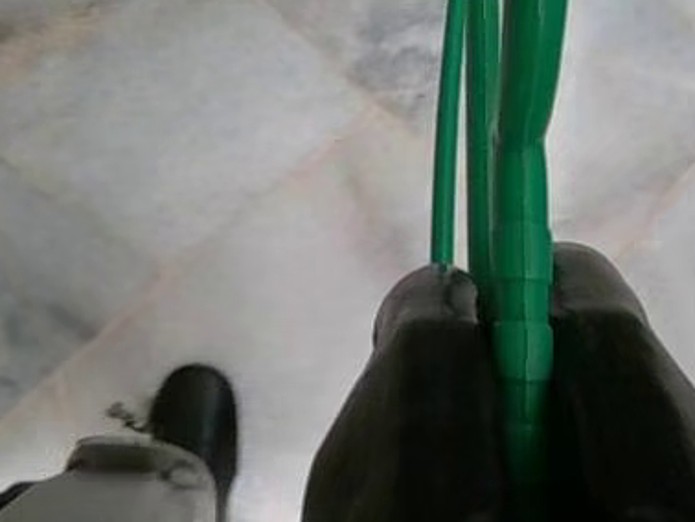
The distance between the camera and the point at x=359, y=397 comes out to 0.07 meters.
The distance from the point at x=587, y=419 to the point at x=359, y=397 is 0.02 meters.
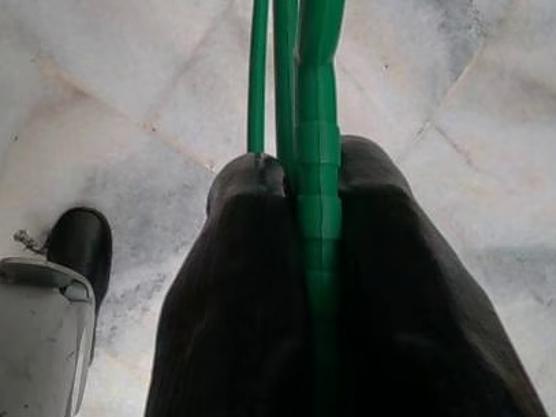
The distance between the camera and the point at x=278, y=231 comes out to 0.07 meters.
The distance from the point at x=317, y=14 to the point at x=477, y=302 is 0.04 meters.
